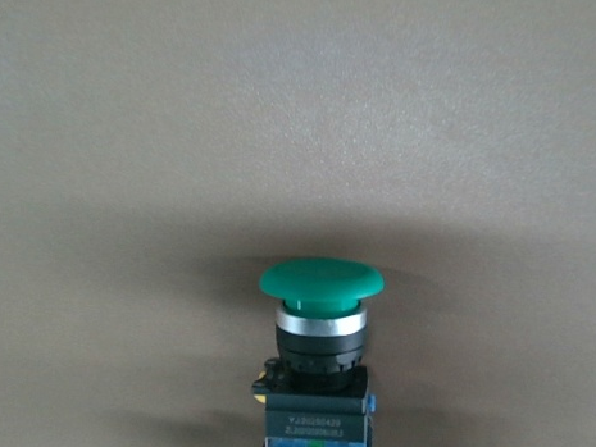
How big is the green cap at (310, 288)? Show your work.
Actual size ≈ 3.8 cm
Edges: (260, 288), (382, 288)
Apparent size = 382 - 260 = 122 px
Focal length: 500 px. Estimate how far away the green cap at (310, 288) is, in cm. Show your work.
Depth = focal length · actual size / apparent size = 500 · 3.8 / 122 = 15.6 cm
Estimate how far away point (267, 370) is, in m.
0.171
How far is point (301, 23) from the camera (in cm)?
16.1
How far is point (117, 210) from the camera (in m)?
0.174
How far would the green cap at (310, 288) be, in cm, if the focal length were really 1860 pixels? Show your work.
Depth = focal length · actual size / apparent size = 1860 · 3.8 / 122 = 57.9 cm
